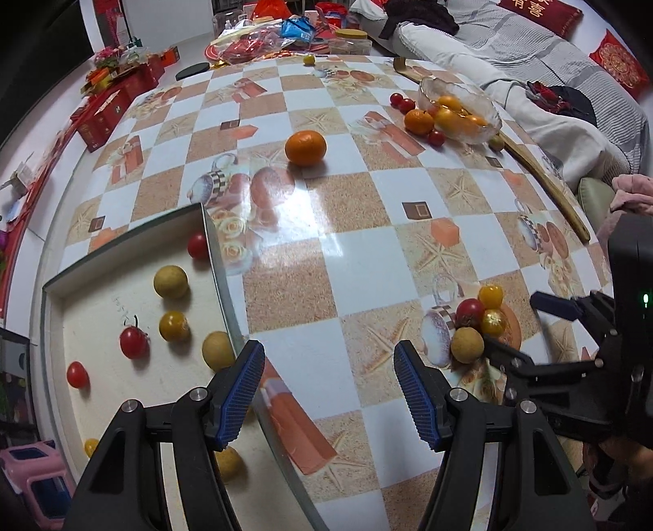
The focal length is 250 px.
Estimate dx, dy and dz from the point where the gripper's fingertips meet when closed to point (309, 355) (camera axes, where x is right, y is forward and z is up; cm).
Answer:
(-1.3, 3.5, -1.7)

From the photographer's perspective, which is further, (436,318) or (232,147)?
(232,147)

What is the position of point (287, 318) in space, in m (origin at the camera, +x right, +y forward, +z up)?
(-0.029, 0.174, -0.028)

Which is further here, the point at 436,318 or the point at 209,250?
the point at 436,318

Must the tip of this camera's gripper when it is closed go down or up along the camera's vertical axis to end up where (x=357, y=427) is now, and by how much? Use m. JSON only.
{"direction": "down", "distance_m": 0.065}

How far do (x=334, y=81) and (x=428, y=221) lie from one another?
0.291 m

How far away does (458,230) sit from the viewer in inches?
8.28

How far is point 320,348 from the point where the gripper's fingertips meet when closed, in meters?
0.040

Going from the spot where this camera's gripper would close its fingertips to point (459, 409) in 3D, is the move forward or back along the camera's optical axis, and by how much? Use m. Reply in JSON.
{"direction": "back", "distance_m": 0.064}

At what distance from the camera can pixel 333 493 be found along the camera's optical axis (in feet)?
0.419

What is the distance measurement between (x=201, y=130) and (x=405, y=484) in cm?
42.5

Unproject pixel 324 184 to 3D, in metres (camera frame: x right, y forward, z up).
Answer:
(-0.004, 0.221, 0.087)

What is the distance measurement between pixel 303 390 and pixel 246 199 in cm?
16.7

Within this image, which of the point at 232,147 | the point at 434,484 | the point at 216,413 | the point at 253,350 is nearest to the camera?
the point at 216,413

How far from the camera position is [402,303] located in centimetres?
18.2

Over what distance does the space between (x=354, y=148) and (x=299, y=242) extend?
132mm

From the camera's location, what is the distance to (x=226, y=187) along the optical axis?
21.7 centimetres

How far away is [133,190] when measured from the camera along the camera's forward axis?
0.705 ft

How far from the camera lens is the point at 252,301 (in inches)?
7.00

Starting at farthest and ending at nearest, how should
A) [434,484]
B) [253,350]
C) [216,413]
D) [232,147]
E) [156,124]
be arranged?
1. [156,124]
2. [232,147]
3. [434,484]
4. [253,350]
5. [216,413]

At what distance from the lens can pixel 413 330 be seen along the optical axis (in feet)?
0.574

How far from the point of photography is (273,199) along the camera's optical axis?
213 millimetres

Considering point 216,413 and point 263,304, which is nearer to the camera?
point 216,413

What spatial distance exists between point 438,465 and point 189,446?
0.174 m

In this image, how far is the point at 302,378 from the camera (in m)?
0.159

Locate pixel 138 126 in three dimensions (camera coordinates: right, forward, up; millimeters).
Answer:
(-309, 263, 248)
